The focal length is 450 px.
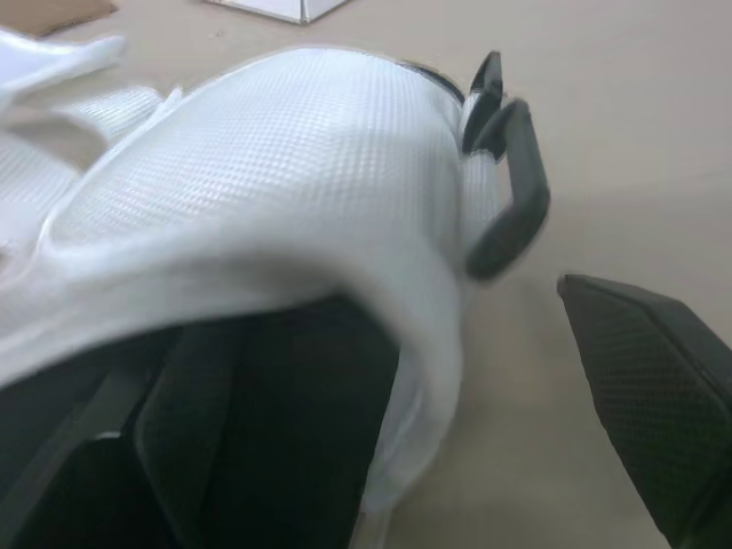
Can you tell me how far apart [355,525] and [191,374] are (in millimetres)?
40

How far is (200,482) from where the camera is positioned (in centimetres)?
7.2

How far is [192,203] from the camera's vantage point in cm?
7.1

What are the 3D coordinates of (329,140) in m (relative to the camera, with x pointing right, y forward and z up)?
(-0.007, 0.076, 0.023)

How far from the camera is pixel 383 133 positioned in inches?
3.24

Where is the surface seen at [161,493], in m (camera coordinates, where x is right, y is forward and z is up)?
(-0.028, 0.061, -0.030)

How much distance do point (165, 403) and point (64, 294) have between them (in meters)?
0.029

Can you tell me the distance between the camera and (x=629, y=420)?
73 millimetres

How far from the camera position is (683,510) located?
6.1cm

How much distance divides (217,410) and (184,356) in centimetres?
1.4

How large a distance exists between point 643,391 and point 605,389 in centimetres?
1.3

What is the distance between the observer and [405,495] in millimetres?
87

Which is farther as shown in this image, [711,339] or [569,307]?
[569,307]

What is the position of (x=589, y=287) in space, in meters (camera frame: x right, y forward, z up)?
(0.043, 0.088, -0.002)

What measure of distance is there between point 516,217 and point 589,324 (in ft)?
0.086

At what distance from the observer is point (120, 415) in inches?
2.25

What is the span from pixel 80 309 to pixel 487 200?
0.079 m

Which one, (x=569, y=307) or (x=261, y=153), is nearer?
(x=261, y=153)

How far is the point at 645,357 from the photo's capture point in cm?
6.9

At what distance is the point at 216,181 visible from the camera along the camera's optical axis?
7.2 cm

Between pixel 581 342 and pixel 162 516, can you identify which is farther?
pixel 581 342
